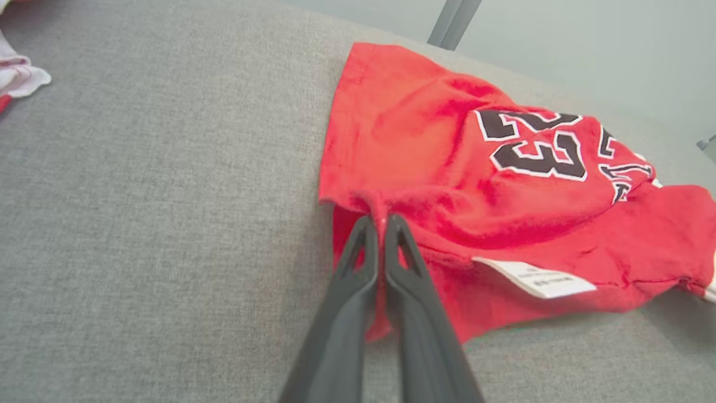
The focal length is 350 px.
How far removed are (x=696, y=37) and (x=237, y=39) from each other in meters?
1.04

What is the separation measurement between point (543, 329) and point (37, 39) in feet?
1.23

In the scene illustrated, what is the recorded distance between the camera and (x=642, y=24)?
0.73m

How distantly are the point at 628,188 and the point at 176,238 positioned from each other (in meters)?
0.31

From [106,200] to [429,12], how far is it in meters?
0.68

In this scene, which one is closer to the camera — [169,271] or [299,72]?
[169,271]

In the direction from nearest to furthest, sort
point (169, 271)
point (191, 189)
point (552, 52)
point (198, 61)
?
point (169, 271), point (191, 189), point (198, 61), point (552, 52)

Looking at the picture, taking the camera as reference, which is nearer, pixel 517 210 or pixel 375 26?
pixel 517 210

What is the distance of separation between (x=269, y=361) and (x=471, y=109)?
244 mm

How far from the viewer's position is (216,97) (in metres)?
0.24

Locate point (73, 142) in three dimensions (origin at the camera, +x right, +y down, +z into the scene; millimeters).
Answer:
(-153, -32, 186)

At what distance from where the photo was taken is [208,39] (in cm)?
27.5

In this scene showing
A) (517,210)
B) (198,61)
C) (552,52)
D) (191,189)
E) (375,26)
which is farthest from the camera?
(552,52)

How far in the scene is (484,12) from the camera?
693 millimetres

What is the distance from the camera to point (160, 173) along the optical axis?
189 millimetres

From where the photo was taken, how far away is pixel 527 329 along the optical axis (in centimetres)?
20.4

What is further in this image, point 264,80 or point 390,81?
point 390,81

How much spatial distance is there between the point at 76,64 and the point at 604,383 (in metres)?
0.39

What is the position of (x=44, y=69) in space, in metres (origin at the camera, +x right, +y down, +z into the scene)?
(-0.191, -0.081, 0.209)

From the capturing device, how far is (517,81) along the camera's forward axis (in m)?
0.43

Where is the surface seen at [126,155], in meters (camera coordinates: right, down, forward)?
(-0.126, -0.025, 0.190)

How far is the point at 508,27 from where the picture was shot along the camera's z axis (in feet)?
2.36

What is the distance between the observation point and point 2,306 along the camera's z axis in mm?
136
